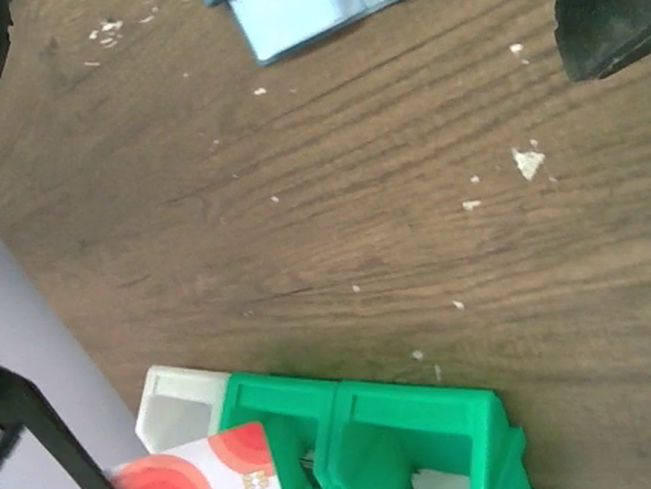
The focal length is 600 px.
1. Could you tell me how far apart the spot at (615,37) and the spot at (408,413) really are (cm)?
roughly 35.7 centimeters
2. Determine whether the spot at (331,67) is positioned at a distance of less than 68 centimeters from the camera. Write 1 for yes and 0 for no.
1
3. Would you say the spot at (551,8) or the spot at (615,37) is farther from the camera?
the spot at (551,8)
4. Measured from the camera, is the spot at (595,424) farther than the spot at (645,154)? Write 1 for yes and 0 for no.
1
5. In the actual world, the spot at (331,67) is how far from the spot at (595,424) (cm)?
roughly 27.7 centimeters
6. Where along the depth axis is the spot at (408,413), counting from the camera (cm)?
roughly 41.0 centimeters
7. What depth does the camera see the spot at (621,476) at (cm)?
roughly 39.8 centimeters
